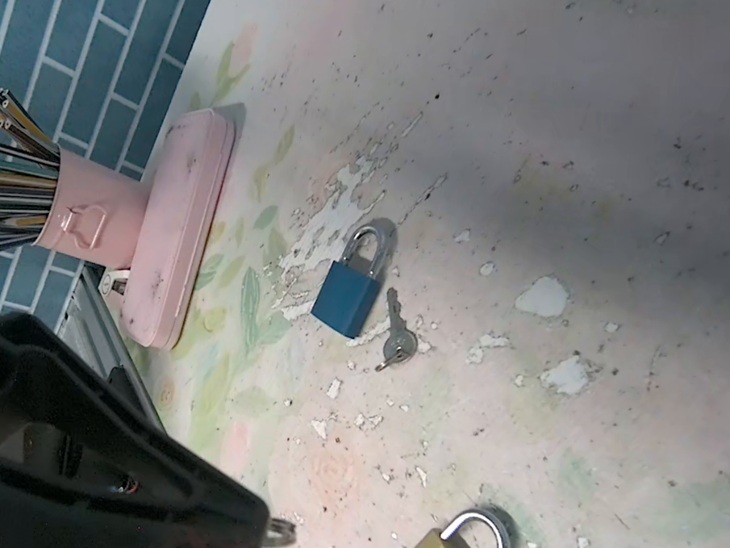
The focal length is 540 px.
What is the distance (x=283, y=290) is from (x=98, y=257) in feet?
0.795

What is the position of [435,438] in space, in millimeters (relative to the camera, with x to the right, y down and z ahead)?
(34, 80, 286)

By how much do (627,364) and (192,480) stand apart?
0.198 metres

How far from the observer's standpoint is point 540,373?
0.265 meters

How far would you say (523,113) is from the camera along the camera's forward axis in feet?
1.022

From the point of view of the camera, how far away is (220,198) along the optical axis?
483mm

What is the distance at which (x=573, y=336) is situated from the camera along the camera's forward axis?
0.857ft

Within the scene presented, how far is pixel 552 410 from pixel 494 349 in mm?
38

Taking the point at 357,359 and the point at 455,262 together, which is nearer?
the point at 455,262

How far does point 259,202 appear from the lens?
441 millimetres

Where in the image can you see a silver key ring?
[280,530]

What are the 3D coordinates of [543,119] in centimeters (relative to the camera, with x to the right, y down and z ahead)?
(7.9, -6.6, 30.3)

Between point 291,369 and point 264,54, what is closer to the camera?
point 291,369

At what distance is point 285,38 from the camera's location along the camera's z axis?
18.78 inches

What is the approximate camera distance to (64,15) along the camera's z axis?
56.6 centimetres

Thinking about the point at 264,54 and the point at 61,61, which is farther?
the point at 61,61

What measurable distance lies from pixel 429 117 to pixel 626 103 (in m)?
0.102

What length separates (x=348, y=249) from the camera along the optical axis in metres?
0.351
